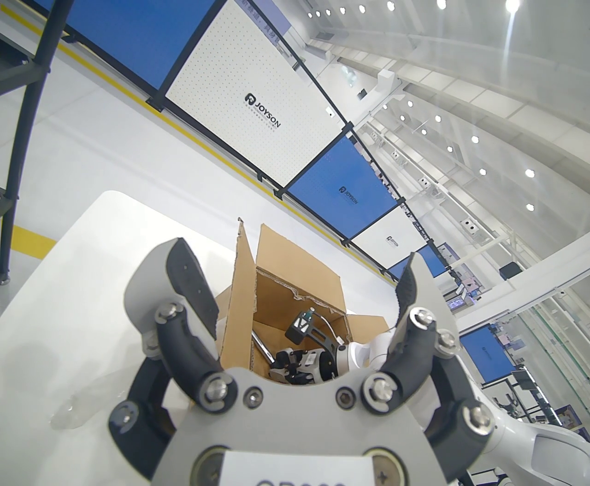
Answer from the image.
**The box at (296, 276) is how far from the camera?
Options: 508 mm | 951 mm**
508 mm

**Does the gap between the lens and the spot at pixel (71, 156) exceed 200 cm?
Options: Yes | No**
No

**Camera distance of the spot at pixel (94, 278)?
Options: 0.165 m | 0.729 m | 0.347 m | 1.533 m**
0.347 m

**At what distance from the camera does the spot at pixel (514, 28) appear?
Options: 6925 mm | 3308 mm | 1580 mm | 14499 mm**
3308 mm

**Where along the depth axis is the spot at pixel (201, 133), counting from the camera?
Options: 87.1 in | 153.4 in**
87.1 in

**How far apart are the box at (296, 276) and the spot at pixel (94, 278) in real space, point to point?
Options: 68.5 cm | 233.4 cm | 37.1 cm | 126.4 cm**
37.1 cm

